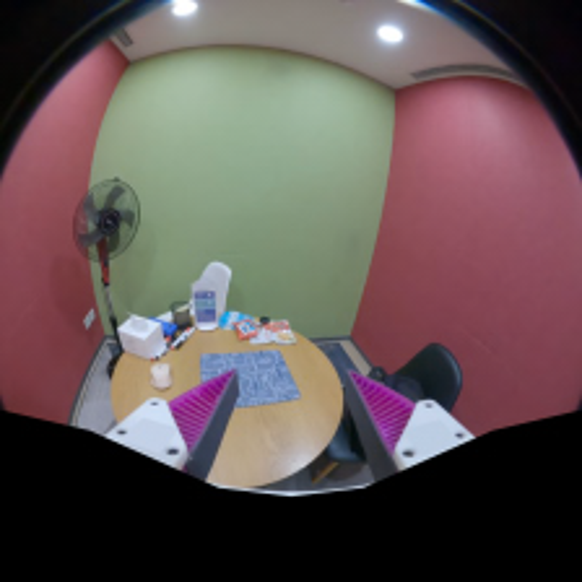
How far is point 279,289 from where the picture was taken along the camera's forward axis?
1.840 metres

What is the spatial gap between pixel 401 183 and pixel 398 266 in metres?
0.682

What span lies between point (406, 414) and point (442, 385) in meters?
0.965

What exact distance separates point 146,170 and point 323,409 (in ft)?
5.574

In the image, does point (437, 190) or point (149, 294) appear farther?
point (149, 294)

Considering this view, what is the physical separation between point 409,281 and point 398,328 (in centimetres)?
37.5

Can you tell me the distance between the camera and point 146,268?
1448mm

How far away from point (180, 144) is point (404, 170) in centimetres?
167.9

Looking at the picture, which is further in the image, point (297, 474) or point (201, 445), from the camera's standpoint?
point (297, 474)

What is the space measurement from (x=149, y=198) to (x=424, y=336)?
2140mm

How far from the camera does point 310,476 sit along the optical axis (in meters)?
1.018

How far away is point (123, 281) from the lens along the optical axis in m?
1.417

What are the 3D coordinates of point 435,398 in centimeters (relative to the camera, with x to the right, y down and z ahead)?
(63.7, 48.1, 76.7)

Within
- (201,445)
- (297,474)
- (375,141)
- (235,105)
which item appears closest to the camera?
(201,445)

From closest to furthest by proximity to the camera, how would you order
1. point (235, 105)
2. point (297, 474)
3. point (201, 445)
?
point (201, 445) < point (297, 474) < point (235, 105)

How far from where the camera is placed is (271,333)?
37.42 inches

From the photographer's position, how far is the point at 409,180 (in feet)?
4.729

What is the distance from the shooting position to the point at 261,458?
43.9cm

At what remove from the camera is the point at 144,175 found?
1164mm

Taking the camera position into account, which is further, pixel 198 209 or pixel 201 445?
pixel 198 209

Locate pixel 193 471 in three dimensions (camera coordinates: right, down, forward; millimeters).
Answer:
(-39, 72, 61)

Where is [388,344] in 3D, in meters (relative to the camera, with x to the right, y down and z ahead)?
(0.800, 0.445, 1.722)

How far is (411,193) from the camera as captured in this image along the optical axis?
1.434 meters
